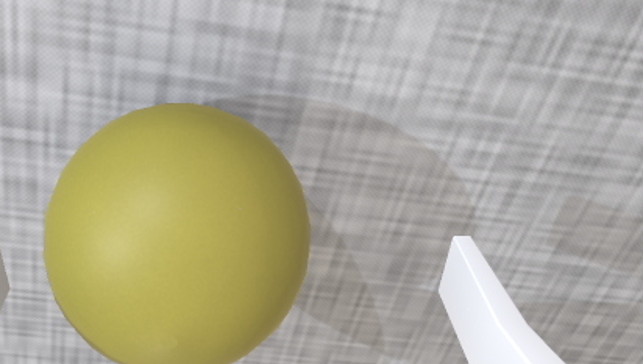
> Looking at this photo, what's the depth of the ball @ (177, 239)?
4 inches
> Quick one: depth of the surface at (237, 71)?
6 inches
> For the log: distance between the ball @ (177, 239) and the surface at (587, 113)?
5 inches
> The surface at (10, 194) is it farther from camera than the surface at (100, 25)? Yes or no?
yes
> What is the true 3D distance from the surface at (522, 11) to the surface at (10, 194)?
6 inches
> how far the surface at (237, 71) from the surface at (562, 31)
4 inches
> More than 3 inches between the camera and the surface at (637, 116)? Yes or no?
yes
